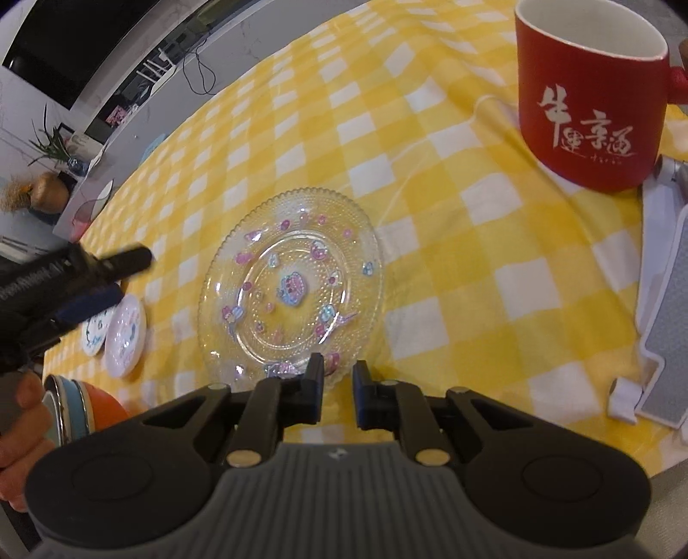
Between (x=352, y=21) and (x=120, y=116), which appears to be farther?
(x=120, y=116)

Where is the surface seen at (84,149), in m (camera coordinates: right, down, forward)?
(-1.779, -0.966, 1.549)

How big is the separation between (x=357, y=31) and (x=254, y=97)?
161 millimetres

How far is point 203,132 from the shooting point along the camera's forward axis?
401 millimetres

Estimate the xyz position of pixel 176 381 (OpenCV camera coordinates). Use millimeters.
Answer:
(-143, 81, 249)

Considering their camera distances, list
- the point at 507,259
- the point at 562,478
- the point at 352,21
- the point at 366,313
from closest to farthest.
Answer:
the point at 562,478 < the point at 507,259 < the point at 366,313 < the point at 352,21

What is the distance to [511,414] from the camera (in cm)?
7.0

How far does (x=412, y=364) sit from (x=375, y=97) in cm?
22.6

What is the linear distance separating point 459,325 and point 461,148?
0.387ft

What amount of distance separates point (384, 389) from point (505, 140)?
0.173m

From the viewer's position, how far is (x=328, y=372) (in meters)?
0.169

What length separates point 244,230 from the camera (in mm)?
228

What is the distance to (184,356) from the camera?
253 millimetres

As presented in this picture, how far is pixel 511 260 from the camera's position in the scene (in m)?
0.152

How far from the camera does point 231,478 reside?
0.048m

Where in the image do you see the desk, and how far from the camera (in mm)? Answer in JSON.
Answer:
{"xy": [430, 181], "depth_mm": 193}

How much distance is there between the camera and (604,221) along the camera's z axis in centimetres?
12.8

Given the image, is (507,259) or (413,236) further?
(413,236)
